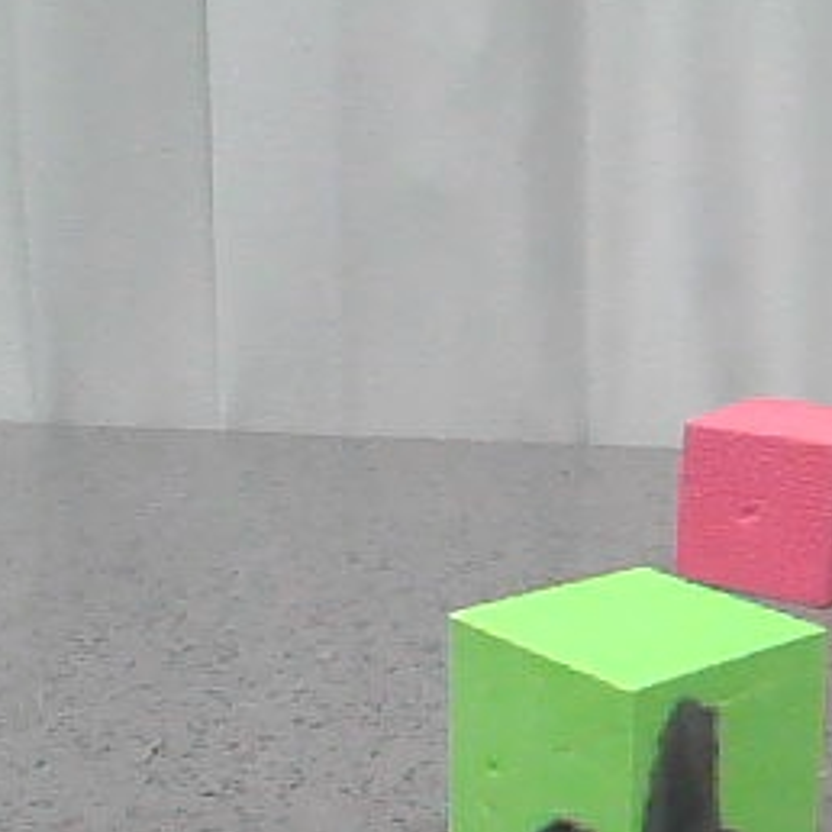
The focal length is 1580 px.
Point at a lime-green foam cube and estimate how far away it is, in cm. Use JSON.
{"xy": [569, 675], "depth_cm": 31.8}
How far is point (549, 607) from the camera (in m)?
0.352
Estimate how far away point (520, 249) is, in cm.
77.0
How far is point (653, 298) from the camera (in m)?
0.779
